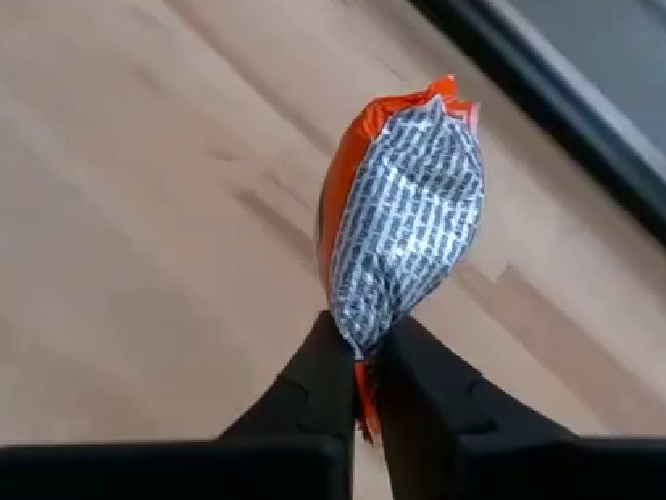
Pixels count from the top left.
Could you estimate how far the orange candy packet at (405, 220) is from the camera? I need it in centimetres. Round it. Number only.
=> 10
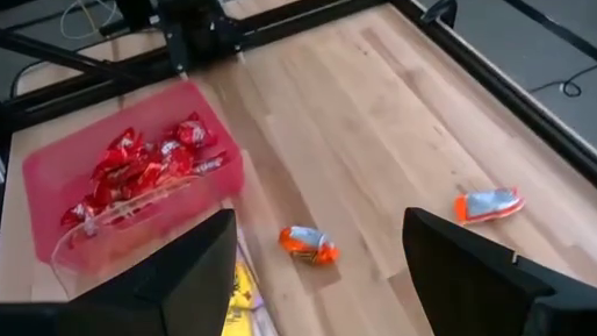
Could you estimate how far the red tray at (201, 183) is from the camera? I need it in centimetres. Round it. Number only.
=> 44
